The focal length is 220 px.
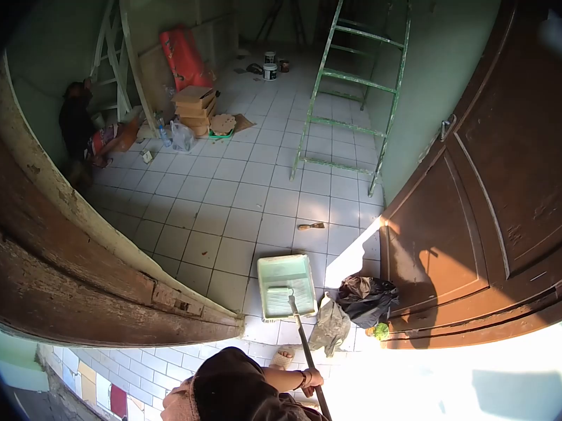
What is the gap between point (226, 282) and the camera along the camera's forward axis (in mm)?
1128

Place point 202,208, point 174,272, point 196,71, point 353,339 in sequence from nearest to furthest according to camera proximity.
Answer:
point 353,339 < point 174,272 < point 202,208 < point 196,71

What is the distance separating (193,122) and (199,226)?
3.031 feet

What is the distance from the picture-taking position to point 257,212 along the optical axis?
138.4 cm

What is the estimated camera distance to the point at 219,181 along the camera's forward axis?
59.87 inches

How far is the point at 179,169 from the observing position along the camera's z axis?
1552mm

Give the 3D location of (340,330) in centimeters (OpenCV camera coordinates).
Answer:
(31.6, 65.3, 101.1)

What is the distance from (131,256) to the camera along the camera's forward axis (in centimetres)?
21.2

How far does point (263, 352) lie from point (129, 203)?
4.720 feet

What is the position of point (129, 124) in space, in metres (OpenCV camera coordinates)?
(-1.466, -0.831, 1.584)

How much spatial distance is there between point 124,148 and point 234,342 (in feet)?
6.33

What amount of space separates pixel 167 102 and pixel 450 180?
208.1 cm

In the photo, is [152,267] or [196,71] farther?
[196,71]

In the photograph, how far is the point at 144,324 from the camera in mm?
178

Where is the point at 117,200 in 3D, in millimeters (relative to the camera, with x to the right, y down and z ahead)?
(-1355, -91, 1411)

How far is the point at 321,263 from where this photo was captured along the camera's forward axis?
1.21 metres

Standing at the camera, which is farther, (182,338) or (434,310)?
(434,310)

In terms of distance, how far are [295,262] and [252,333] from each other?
470mm

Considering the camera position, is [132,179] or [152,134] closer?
[132,179]

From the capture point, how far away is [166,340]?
0.23m

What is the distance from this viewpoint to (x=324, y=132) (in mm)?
1871

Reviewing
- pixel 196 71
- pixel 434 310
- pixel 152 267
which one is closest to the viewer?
pixel 152 267

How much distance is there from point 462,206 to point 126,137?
2440 millimetres
